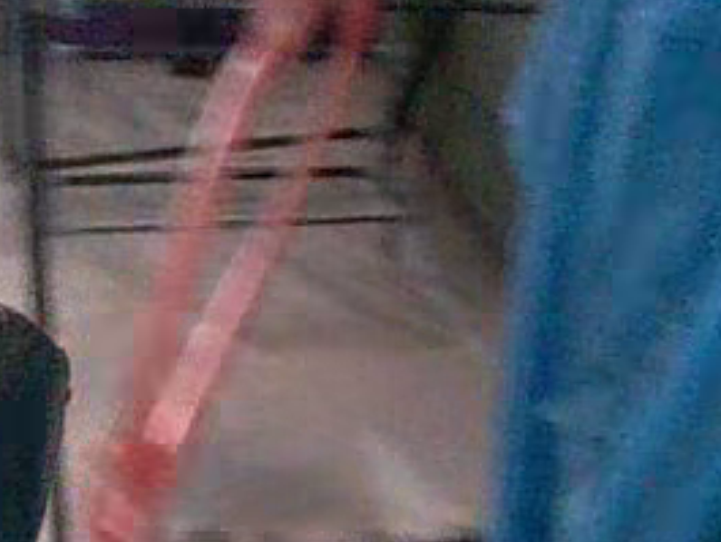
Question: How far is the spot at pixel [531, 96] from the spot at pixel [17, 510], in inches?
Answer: about 21.7 inches

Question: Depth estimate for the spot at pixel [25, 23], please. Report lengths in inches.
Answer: about 32.2 inches

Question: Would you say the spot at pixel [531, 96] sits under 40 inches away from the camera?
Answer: yes

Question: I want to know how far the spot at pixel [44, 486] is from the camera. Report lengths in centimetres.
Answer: about 9.7 centimetres

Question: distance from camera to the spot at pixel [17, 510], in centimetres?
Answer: about 8.8 centimetres

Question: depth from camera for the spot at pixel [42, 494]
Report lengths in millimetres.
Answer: about 96 millimetres

